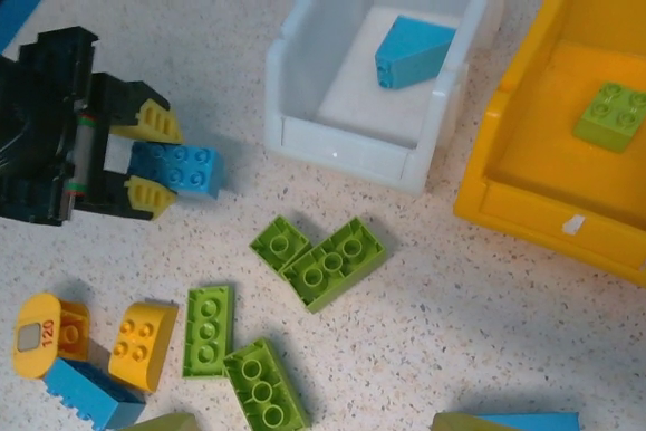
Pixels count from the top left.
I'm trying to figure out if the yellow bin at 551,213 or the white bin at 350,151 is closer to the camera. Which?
the yellow bin
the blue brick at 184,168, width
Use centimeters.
3.2 cm
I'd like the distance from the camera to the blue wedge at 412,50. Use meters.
0.308 m
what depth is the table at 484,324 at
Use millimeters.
273 mm
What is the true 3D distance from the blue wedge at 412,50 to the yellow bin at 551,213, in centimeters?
15.4 cm
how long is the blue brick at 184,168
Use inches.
2.5 in
